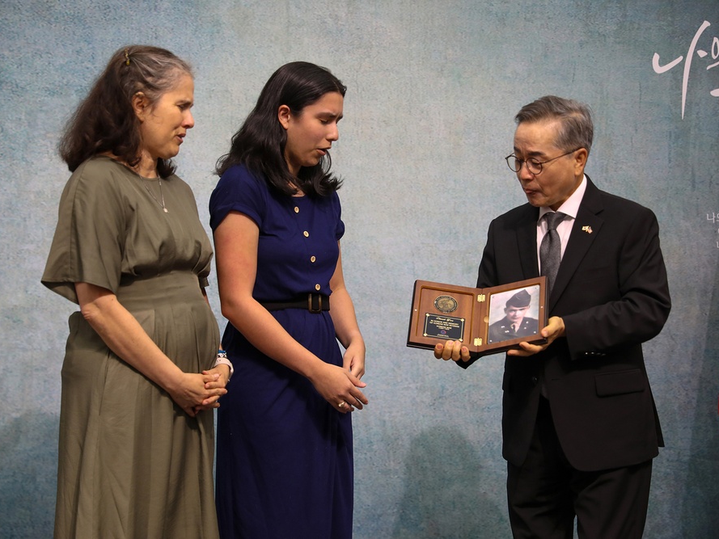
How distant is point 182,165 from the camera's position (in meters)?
3.18

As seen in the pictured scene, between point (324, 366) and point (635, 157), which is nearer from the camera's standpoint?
point (324, 366)

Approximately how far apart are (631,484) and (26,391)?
217 cm

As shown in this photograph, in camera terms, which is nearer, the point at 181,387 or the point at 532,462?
the point at 181,387

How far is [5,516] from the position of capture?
309cm

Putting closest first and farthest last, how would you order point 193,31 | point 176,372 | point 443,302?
1. point 176,372
2. point 443,302
3. point 193,31

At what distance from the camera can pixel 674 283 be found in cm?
358

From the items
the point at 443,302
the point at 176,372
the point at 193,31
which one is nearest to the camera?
the point at 176,372

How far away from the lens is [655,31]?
3519 mm

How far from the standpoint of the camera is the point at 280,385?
2149 millimetres

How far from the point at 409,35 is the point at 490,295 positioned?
1526mm

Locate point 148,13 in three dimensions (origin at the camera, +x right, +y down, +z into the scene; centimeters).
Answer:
(-80, -97, 311)

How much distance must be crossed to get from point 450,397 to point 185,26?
6.04ft

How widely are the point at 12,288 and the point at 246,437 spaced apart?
140cm

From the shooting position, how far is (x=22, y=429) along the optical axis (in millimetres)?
3078

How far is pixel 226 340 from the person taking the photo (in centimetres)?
224

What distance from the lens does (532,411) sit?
2187 millimetres

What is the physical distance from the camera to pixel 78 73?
10.0 ft

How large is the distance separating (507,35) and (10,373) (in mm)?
2393

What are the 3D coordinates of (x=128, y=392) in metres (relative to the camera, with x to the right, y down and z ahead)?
(-0.53, 0.28, 1.87)

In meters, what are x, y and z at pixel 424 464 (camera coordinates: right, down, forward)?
(0.27, 0.83, 3.46)

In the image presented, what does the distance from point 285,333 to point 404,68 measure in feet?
5.44

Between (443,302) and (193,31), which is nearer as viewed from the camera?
(443,302)
